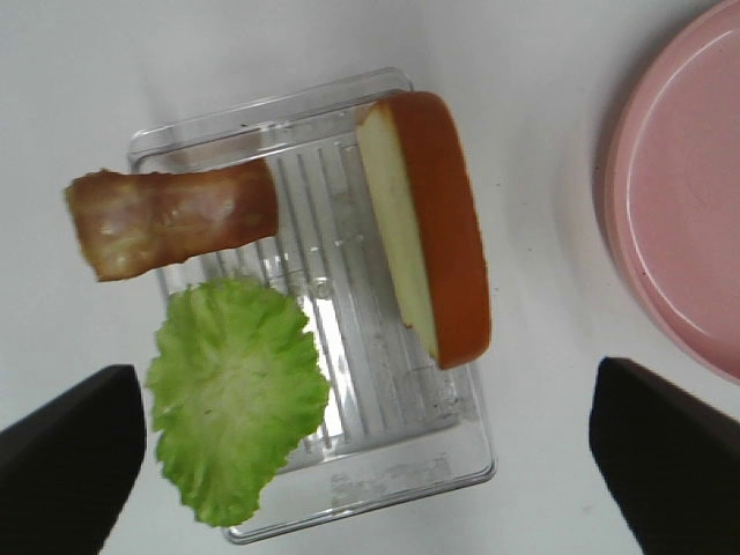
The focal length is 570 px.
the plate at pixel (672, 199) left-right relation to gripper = right
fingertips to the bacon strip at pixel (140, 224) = 16.6cm
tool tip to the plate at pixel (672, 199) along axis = 19.1cm
